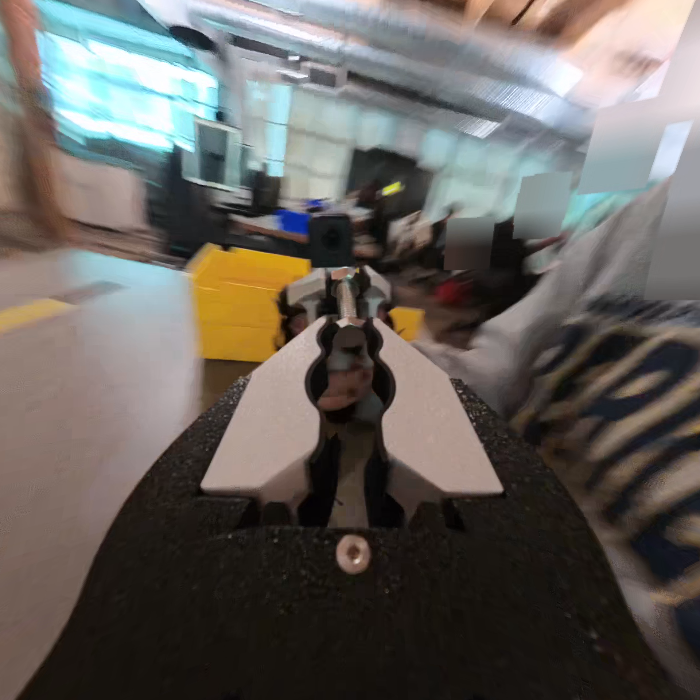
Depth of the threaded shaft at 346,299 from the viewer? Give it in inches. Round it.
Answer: About 6 in
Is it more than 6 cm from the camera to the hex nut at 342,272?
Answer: Yep
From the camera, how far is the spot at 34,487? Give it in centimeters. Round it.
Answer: About 19 cm
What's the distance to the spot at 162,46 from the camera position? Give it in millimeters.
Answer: About 3940 mm
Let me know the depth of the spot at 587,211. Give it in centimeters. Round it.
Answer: About 446 cm
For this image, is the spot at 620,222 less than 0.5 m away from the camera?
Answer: Yep
